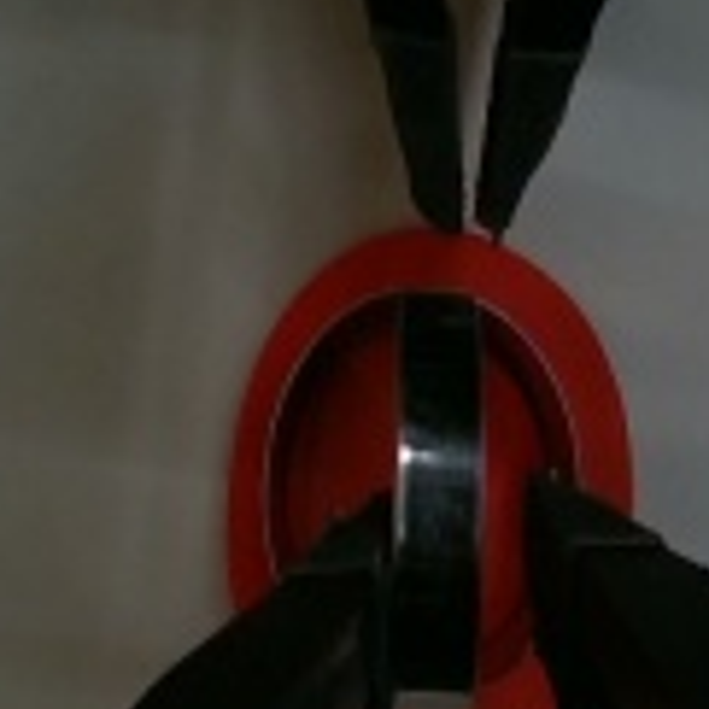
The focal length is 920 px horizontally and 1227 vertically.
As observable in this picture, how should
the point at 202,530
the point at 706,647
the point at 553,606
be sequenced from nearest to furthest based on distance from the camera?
the point at 706,647 → the point at 553,606 → the point at 202,530

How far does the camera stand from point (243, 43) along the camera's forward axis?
0.228 metres

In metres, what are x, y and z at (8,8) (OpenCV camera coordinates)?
(-0.083, -0.062, 0.230)

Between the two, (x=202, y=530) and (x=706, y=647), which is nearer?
(x=706, y=647)

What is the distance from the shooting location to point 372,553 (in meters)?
0.117

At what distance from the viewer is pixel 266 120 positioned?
226mm

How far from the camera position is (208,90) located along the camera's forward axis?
0.227m

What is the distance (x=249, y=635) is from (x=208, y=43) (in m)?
0.154

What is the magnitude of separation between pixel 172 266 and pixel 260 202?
0.079 feet

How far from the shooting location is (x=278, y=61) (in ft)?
0.746

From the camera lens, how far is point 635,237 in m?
0.221

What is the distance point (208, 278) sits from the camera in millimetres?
224

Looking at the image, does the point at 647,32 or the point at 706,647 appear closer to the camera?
the point at 706,647

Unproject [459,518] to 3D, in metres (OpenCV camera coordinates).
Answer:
(0.014, 0.017, 0.123)

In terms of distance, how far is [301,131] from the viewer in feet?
0.741

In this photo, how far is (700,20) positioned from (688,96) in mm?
15

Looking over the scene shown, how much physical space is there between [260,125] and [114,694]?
10.7cm

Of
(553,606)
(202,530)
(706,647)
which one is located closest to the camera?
(706,647)

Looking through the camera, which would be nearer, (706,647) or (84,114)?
(706,647)

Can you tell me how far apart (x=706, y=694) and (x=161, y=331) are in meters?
0.165

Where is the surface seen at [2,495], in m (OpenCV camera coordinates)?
(-0.083, 0.025, 0.221)

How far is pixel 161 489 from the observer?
0.220 meters

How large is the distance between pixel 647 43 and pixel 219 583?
0.143m
